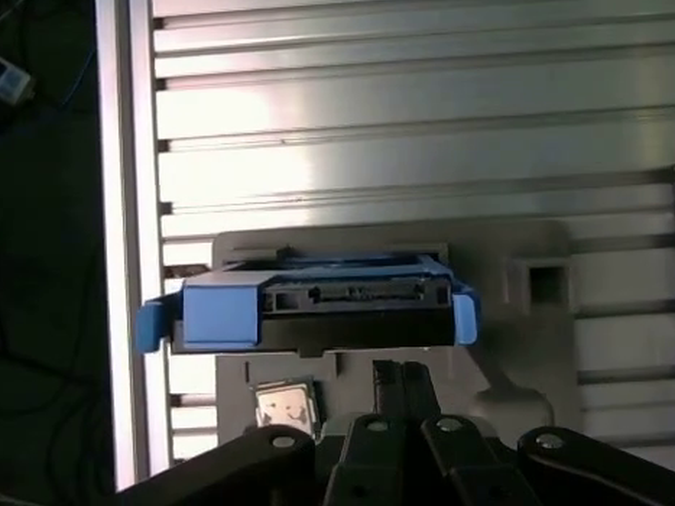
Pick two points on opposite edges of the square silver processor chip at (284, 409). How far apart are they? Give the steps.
True size ≈ 3.5 cm
Edge pixels: (256, 409), (315, 409)
Size in pixels = 315 - 256 = 59 px
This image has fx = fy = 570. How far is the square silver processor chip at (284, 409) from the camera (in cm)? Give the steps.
Distance from the camera = focal length × true size / size in pixels = 570 × 3.5 / 59 = 33.8 cm
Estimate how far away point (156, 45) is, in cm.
36.6
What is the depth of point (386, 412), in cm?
12.6
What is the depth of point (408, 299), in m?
0.201
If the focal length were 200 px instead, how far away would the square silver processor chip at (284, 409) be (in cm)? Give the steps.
Distance from the camera = focal length × true size / size in pixels = 200 × 3.5 / 59 = 11.9 cm
